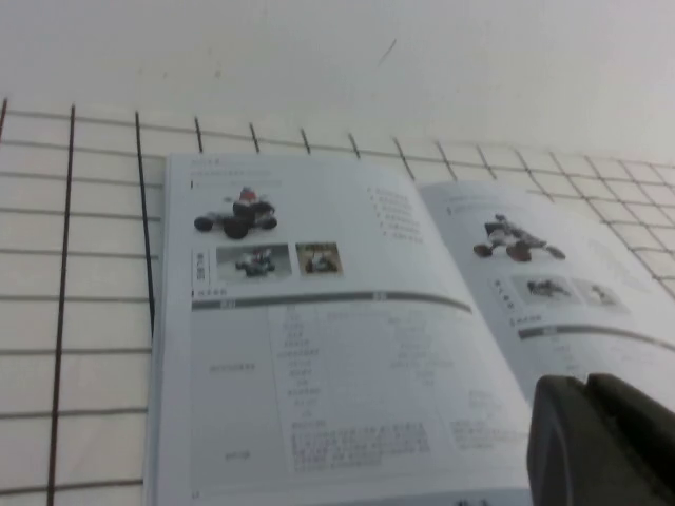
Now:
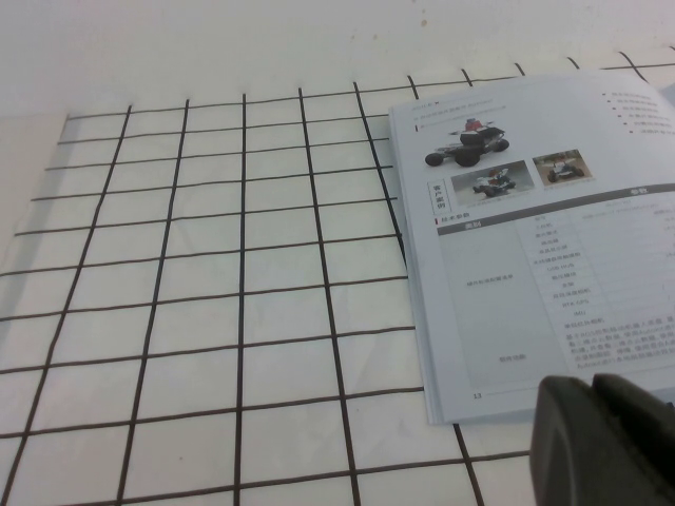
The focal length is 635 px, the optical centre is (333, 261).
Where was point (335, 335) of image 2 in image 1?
[57, 414]
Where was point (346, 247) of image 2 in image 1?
[90, 308]
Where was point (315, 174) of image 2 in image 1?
[72, 214]
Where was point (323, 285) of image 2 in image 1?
[54, 351]
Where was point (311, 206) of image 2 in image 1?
[59, 253]
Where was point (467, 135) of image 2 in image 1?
[240, 205]
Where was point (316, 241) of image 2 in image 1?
[57, 297]
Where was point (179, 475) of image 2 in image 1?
out of view
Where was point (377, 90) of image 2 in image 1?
[159, 127]
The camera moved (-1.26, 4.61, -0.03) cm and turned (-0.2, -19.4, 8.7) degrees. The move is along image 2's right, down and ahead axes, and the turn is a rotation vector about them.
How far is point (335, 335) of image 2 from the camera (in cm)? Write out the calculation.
Match in image 1: (57, 414)
Lens distortion: small
Corrected for the turn = (57, 414) rotated by (0.2, 19.4, -8.7) degrees = (310, 422)
Parallax in y = 422 - 335 = 87 px
Pixels from centre = 422 - 261 = 161 px
Depth = (focal length × move down - pixels from centre × move ahead) / parallax = (635 × 4.61 - 161 × (-0.03)) / 87 = (2927.35 - (-4.83)) / 87 = 2932.18 / 87 = 33.7 cm
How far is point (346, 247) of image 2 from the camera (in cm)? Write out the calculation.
Match in image 1: (90, 308)
Lens distortion: small
Corrected for the turn = (90, 308) rotated by (0.2, 19.4, -8.7) degrees = (324, 321)
Parallax in y = 321 - 247 = 74 px
Pixels from centre = 321 - 261 = 60 px
Depth = (focal length × move down - pixels from centre × move ahead) / parallax = (635 × 4.61 - 60 × (-0.03)) / 74 = (2927.35 - (-1.8)) / 74 = 2929.15 / 74 = 39.6 cm
